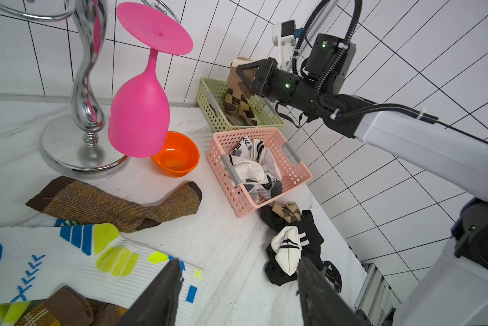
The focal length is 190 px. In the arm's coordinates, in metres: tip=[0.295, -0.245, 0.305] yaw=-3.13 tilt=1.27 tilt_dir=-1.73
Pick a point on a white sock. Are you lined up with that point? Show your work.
White sock: at (45, 253)
Spot straight below the gripper: (139, 320)
Gap right in the image: about -0.145 m
Gap up in the image: about 0.059 m
Image right, in the arm's axes = (cos(yaw), sin(yaw)) = (cos(-3.13), sin(-3.13)) = (-1.000, -0.012)
Image up, in the arm's axes = (-sin(yaw), cos(yaw)) = (0.012, -1.000)
Move = gap right * image right + gap up * image up = -0.145 * (-1.000, -0.012) + 0.059 * (0.012, -1.000) = (0.146, -0.057) m
Target = tip + move = (0.295, -0.245) + (0.146, -0.057) = (0.441, -0.302) m
Length of the move = sqrt(0.146^2 + (-0.057)^2) = 0.157 m
Lined up (within 0.02 m)? 0.157 >= 0.02, so no
